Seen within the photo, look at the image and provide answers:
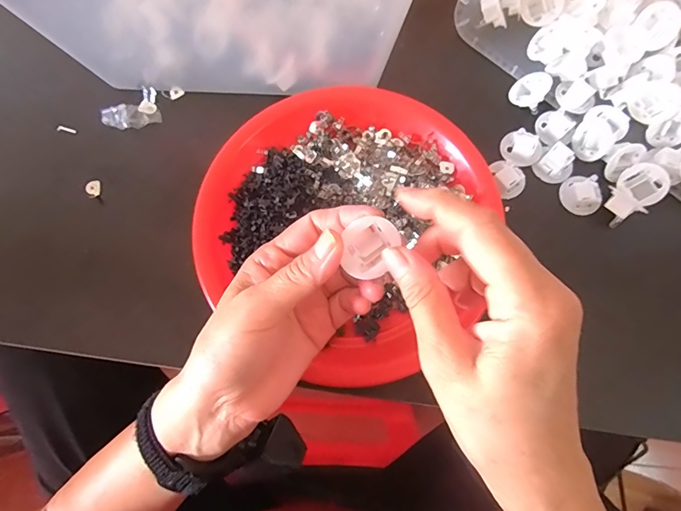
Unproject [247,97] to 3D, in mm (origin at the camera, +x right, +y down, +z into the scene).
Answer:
(-82, -139, 362)

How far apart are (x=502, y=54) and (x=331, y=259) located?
11.29 inches

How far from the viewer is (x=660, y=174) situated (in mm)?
323

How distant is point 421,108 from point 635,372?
0.518 meters

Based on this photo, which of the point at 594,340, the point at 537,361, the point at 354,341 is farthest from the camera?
the point at 594,340

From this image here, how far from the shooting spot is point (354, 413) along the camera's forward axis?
829 millimetres

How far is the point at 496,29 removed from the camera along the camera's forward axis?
14.57 inches

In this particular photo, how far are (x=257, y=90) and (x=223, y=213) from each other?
4.64 inches

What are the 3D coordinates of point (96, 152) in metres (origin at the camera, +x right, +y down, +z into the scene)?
(-0.219, -0.092, 0.363)

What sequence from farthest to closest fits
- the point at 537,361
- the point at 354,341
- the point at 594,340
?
1. the point at 594,340
2. the point at 354,341
3. the point at 537,361

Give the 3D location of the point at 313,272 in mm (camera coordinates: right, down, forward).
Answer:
(-14, 9, 204)

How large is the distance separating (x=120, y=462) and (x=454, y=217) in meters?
0.271

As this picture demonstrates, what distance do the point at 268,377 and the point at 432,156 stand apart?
0.218 meters

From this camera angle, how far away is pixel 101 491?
27.9 cm

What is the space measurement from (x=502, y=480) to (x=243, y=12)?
391 mm

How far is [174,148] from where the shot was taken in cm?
36.0

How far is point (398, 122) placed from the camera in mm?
347

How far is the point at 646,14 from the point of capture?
1.062ft

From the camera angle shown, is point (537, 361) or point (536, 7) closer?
point (537, 361)

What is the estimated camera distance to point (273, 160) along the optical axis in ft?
1.111

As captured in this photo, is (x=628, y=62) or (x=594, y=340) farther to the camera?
(x=594, y=340)

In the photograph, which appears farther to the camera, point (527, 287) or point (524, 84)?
point (524, 84)

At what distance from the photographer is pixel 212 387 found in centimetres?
21.1
